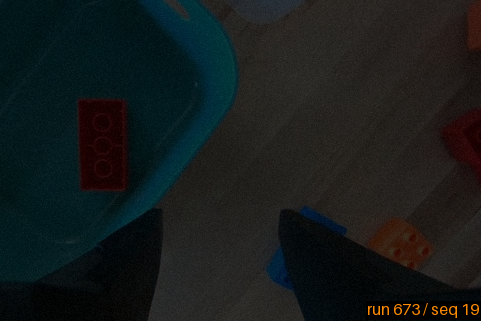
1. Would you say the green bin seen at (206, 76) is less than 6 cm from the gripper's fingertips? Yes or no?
No
